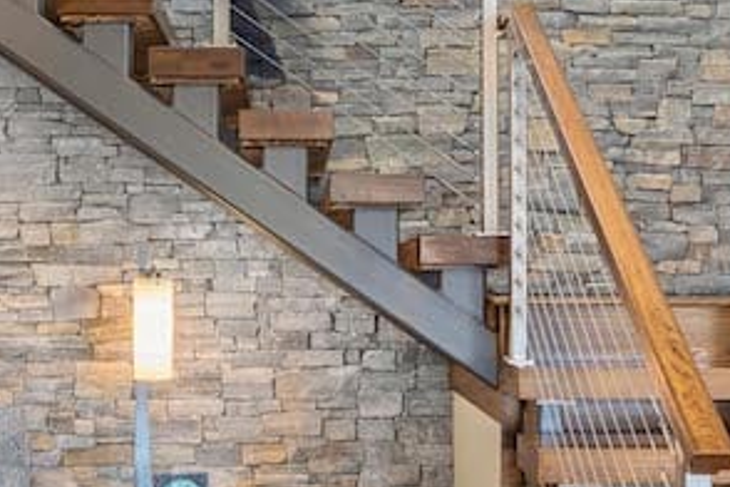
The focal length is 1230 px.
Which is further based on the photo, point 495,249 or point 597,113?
point 597,113

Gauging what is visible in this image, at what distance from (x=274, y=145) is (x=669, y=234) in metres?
1.84

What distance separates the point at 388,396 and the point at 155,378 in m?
1.02

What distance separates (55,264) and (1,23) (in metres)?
1.31

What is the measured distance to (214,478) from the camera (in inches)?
177

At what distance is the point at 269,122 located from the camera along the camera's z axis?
3.44 m

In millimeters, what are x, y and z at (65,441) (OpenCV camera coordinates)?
(-1101, 726, 4432)

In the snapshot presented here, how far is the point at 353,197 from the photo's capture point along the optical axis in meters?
3.50

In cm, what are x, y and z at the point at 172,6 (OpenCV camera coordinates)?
(-71, -87, 451)

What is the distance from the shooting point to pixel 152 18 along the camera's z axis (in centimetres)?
343

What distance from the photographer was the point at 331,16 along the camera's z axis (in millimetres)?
4556

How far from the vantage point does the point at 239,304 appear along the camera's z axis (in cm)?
450

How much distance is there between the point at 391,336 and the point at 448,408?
0.34m

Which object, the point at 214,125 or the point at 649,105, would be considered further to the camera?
the point at 649,105

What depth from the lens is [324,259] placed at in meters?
3.54

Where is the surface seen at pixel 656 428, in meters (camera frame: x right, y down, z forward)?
(0.73, 0.47, 3.21)

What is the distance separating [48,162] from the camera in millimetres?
4428

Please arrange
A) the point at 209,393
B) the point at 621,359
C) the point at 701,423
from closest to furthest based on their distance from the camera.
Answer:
the point at 701,423 < the point at 621,359 < the point at 209,393

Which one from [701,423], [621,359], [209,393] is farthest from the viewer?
[209,393]

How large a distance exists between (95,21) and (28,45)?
0.20 metres

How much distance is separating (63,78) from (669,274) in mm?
2415

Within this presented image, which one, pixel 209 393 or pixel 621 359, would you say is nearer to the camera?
pixel 621 359

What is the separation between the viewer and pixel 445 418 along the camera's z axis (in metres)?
4.57
